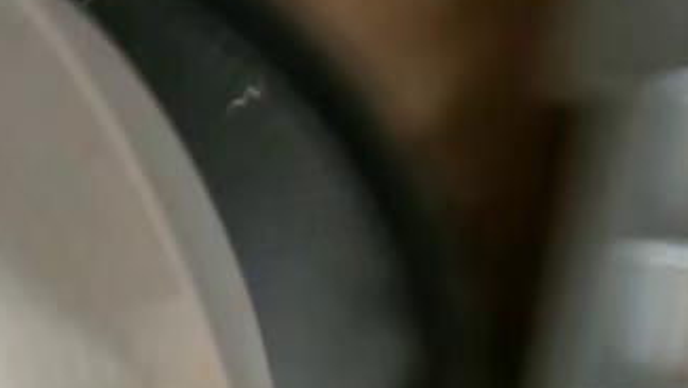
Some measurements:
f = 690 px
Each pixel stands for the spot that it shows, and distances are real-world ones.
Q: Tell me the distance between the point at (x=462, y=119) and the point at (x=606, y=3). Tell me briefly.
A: Estimated: 5.0 centimeters.
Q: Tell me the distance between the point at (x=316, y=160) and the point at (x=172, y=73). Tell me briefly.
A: Estimated: 5.0 centimeters.
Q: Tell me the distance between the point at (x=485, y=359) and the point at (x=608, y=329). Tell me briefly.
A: Estimated: 4.9 centimeters.
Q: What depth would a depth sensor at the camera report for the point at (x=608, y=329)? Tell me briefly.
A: It's roughly 18.2 centimeters from the lens.
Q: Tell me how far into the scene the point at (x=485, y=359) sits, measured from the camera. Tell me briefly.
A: Estimated at 22.1 centimeters.
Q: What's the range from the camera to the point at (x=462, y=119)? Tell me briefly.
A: About 22.5 centimeters.
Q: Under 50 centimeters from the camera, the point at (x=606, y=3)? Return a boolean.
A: true
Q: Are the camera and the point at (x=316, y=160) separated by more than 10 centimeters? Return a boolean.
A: true
